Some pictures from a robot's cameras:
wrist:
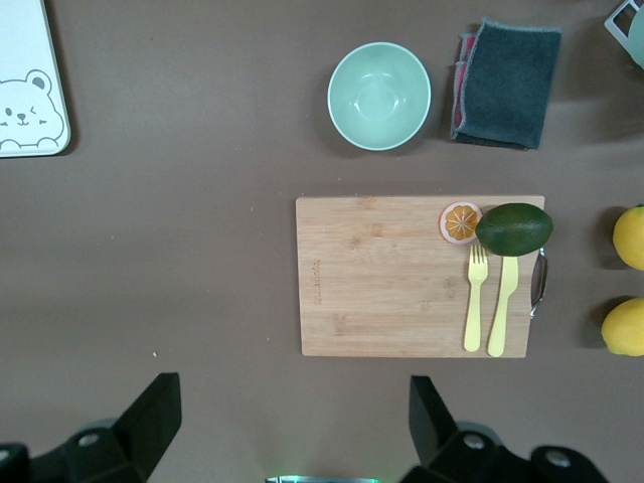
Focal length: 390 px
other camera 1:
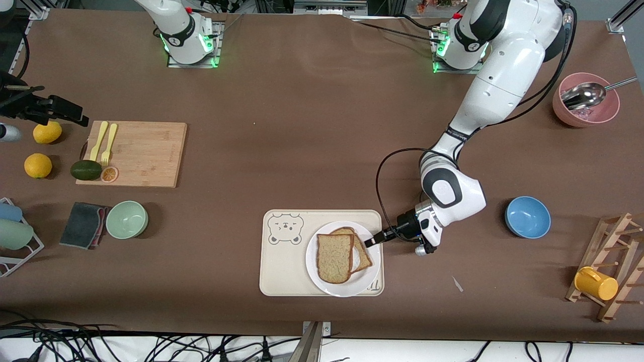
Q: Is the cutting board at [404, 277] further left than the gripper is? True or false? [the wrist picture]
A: false
